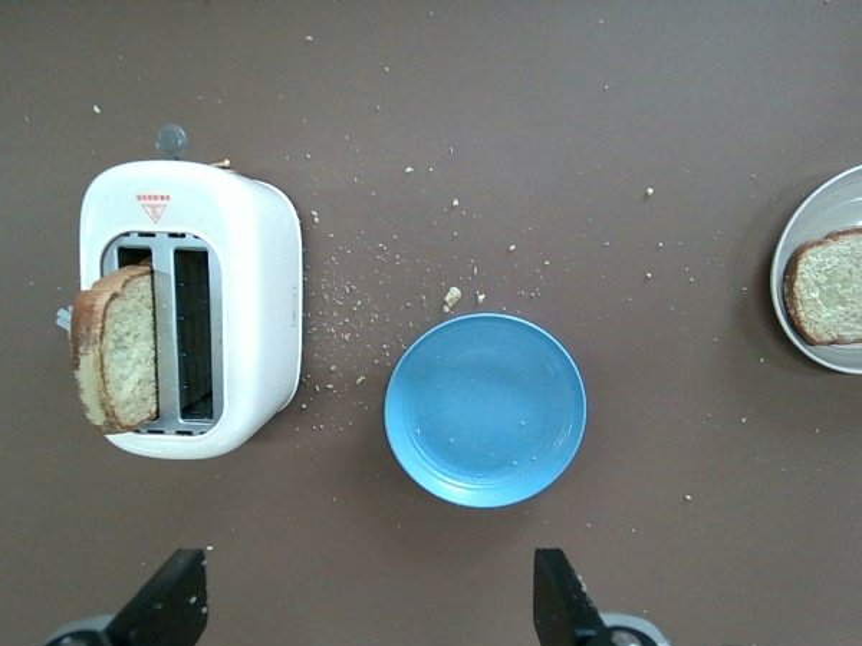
For a student exercise: find the displacement, in the gripper frame, from the fingertips to the bread located at (x=112, y=330). Give it in inches.
Answer:
7.0 inches left, 2.3 inches up, 7.7 inches forward
Please state the horizontal and vertical adjustment that aligns the gripper's axis with the toaster located at (x=216, y=230). Give it in inches.
Answer:
4.9 inches left, 5.0 inches up
How far apart sideways are the gripper tips and the blue plate located at (x=486, y=402), and in what direction, in inches?
Answer:
3.5 inches right
3.9 inches forward along the gripper axis — would that still leave it short of the toaster located at (x=216, y=230)?
Answer:
yes
Distance of the blue plate located at (x=486, y=402) from the lens, in inches?
Answer:
22.3 inches
